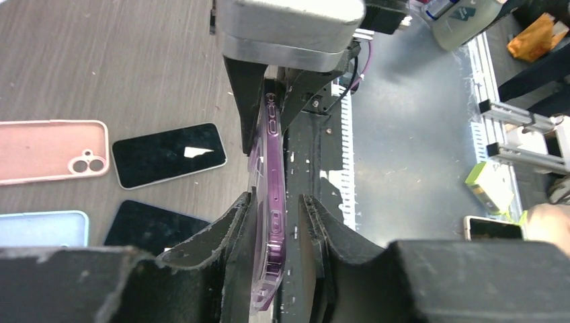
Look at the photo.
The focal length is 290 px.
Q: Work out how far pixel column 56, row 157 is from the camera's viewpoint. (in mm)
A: 361 millimetres
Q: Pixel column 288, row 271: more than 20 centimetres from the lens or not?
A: Yep
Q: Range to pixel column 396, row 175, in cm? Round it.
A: 56 centimetres
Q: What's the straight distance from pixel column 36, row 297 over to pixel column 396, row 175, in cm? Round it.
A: 58 centimetres
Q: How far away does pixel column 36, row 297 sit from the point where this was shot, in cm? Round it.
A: 3 centimetres
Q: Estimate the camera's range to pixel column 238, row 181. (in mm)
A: 444 millimetres
